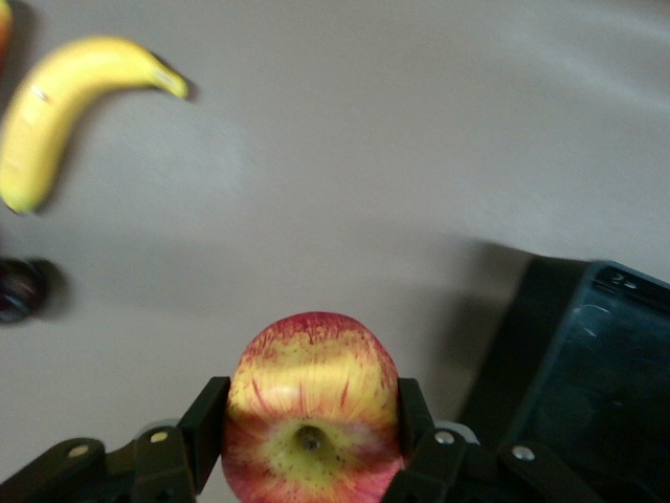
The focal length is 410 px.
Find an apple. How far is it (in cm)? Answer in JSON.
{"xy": [310, 429], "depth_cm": 14.0}
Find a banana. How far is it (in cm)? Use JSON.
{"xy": [91, 67], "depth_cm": 32.8}
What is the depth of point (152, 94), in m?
0.36
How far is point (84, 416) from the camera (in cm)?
40.8
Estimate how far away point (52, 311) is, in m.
0.39
